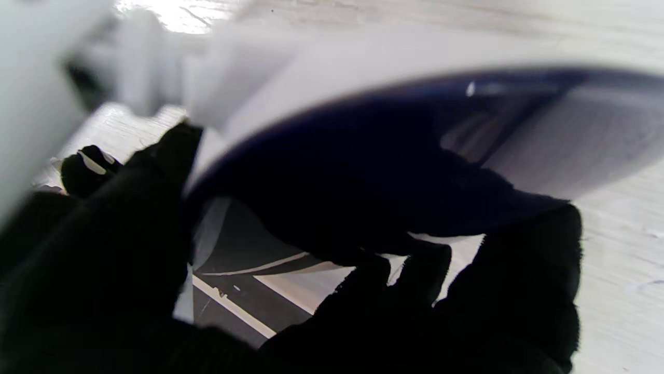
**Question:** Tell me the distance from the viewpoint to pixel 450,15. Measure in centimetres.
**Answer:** 10.0

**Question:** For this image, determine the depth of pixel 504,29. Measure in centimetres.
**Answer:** 9.6

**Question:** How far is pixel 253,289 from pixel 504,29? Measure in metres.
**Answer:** 0.455

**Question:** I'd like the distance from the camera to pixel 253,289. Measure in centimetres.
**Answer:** 45.3

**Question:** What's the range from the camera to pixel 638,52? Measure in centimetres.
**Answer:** 8.4

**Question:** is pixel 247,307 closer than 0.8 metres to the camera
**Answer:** Yes.

